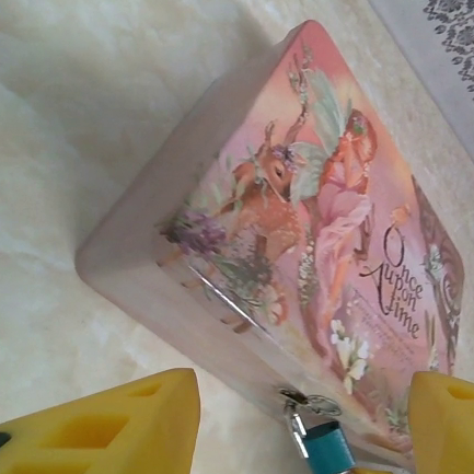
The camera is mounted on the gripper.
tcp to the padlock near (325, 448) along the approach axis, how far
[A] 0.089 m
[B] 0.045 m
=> [A] 0.089 m
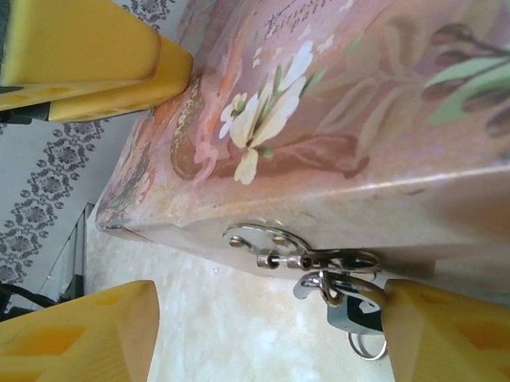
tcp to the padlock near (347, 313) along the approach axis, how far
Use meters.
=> 0.010 m
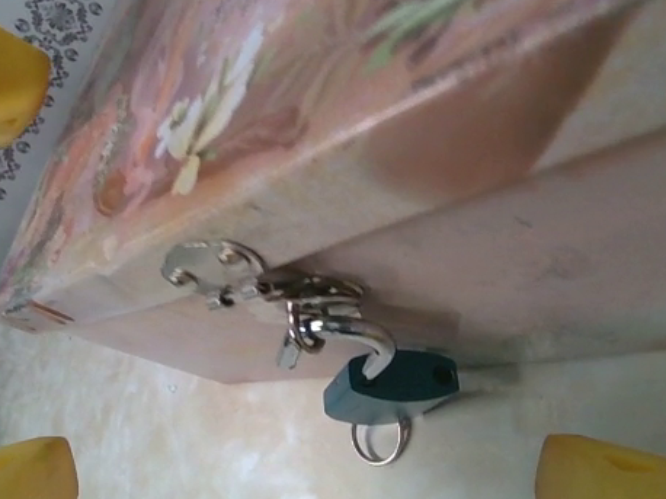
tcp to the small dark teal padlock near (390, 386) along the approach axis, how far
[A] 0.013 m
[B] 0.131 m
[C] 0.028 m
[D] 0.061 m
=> [C] 0.028 m
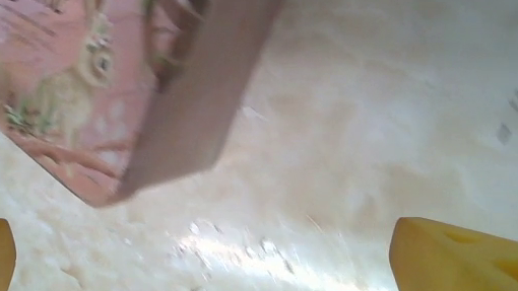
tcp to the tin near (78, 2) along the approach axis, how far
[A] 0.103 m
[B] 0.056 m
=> [A] 0.103 m
